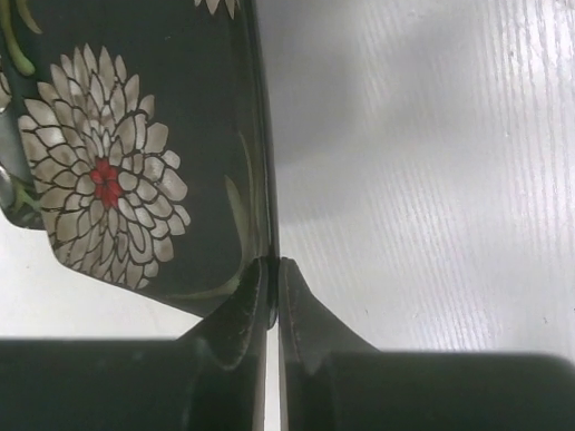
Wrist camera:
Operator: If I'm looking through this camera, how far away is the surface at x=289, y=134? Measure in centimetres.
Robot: Around 22.8 cm.
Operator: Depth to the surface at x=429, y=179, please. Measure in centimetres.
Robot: 21.5 cm or so.
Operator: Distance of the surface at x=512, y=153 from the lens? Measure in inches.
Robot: Around 7.8 in.
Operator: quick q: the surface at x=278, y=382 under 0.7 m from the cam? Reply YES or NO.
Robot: YES
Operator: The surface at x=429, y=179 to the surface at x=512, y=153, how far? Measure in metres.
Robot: Estimated: 0.037 m.
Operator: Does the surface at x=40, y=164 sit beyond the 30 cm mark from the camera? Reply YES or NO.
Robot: NO
